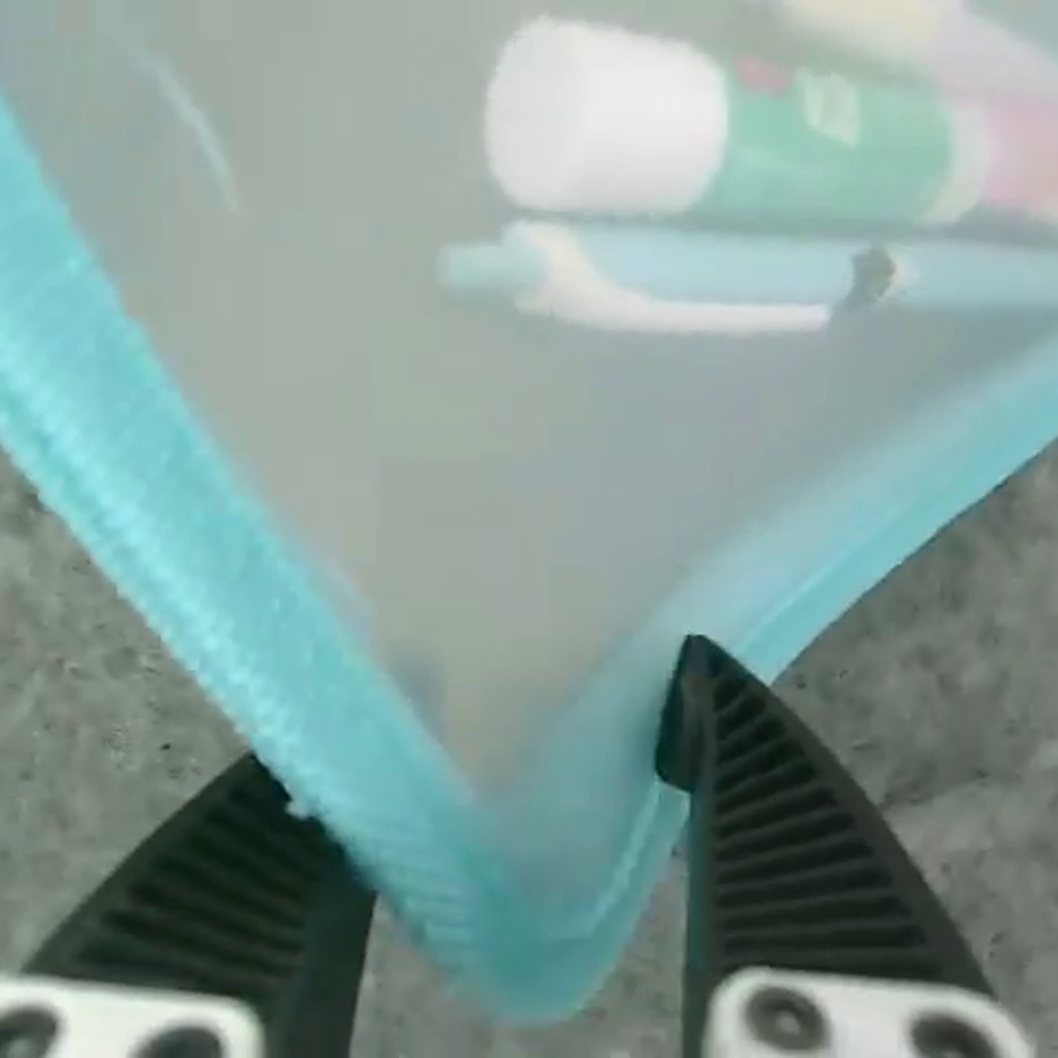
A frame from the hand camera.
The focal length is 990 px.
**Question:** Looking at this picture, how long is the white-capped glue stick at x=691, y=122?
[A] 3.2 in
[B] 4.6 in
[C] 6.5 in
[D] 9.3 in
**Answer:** A

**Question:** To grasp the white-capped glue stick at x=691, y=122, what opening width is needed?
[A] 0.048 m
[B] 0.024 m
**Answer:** B

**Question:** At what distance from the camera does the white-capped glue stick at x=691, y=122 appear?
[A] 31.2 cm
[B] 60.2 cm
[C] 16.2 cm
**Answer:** C

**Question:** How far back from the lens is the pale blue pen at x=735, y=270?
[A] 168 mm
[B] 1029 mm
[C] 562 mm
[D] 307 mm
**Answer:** A

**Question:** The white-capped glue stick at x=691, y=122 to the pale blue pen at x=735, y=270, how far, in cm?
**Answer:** 2.5 cm

